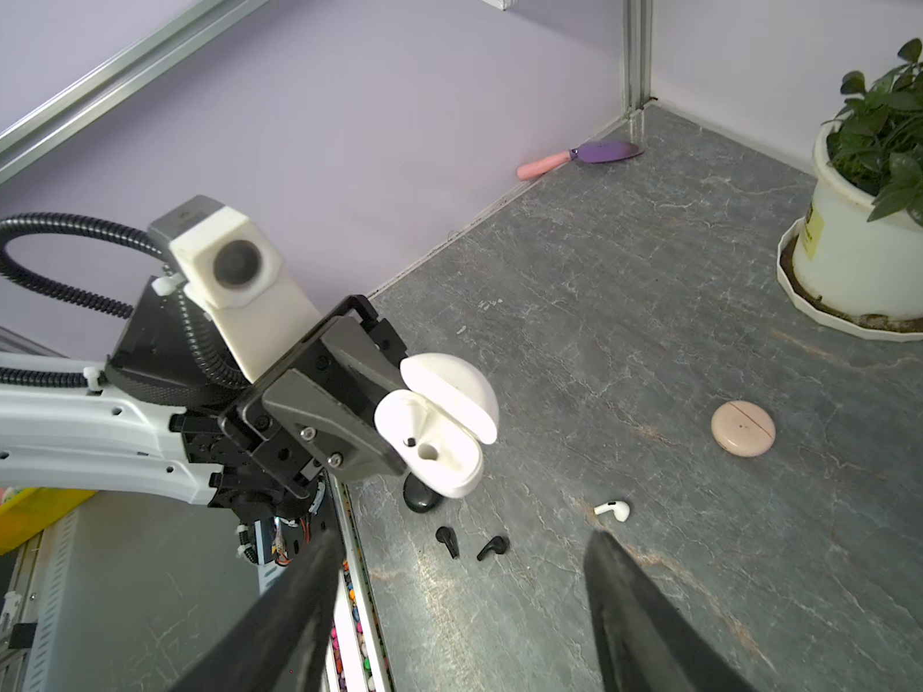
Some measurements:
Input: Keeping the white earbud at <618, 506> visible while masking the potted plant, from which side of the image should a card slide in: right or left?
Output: right
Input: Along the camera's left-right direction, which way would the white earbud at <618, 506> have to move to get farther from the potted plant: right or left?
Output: left
